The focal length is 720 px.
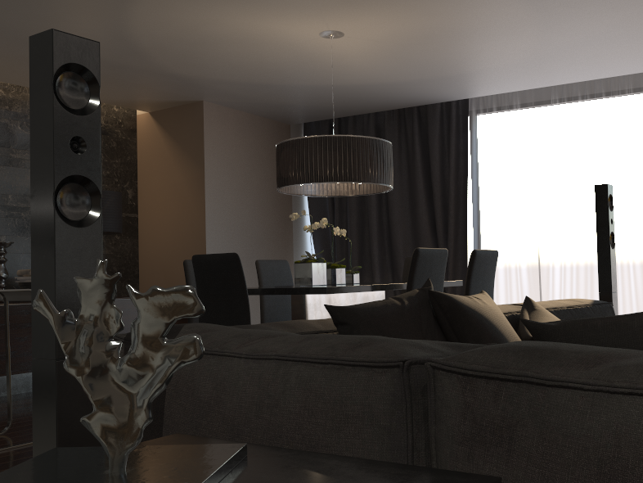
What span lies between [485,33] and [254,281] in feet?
11.8

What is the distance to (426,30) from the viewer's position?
16.2ft

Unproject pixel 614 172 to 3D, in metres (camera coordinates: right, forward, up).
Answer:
(2.75, 6.50, 0.65)

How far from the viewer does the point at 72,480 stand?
92 centimetres

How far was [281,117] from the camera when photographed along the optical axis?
768cm

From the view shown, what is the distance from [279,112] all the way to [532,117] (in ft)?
8.41

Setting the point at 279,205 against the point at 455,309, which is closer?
the point at 455,309

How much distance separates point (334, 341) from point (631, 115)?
5877mm

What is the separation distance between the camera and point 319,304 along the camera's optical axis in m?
4.69

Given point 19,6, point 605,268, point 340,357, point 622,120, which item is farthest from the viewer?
point 622,120

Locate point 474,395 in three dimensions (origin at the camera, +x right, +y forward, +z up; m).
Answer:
(0.23, 1.07, -0.23)

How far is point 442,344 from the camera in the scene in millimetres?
1351

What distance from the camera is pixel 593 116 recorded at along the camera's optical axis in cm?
665

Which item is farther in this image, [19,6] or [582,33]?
[582,33]

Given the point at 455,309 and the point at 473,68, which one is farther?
the point at 473,68

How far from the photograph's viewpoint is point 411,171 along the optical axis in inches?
295

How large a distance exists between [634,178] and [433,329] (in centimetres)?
499

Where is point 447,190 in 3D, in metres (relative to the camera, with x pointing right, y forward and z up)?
(1.29, 7.33, 0.53)

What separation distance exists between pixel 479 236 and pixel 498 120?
1202 millimetres

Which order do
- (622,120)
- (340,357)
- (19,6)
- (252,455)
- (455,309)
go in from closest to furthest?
(252,455)
(340,357)
(455,309)
(19,6)
(622,120)

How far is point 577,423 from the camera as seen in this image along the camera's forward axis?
93 cm

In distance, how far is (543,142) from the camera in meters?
6.87

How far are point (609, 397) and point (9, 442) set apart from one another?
12.4 feet
